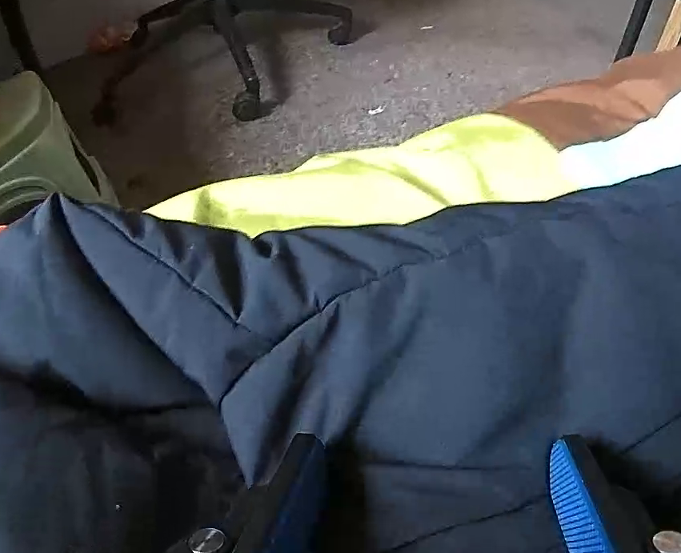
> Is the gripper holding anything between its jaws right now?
Nothing clearly gripped
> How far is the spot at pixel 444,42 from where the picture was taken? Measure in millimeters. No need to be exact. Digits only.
1234
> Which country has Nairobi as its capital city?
Nairobi is the capital of Kenya.
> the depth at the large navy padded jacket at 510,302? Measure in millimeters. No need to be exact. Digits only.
120
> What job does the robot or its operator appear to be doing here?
Handling or folding padded fabric
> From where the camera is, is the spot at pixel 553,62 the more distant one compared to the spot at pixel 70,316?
Yes
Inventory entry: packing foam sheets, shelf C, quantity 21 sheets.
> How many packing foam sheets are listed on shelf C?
The entry lists 21 sheets of packing foam.
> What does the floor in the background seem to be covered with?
It looks like a grey carpet or a similar speckled floor covering.
